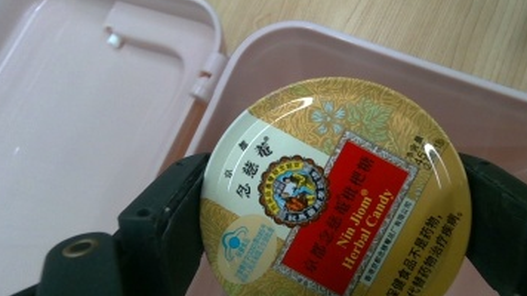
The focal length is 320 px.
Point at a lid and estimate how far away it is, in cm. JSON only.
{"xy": [336, 209], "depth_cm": 7.4}
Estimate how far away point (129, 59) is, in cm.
17.6
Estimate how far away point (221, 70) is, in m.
0.132
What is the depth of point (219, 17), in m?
0.279
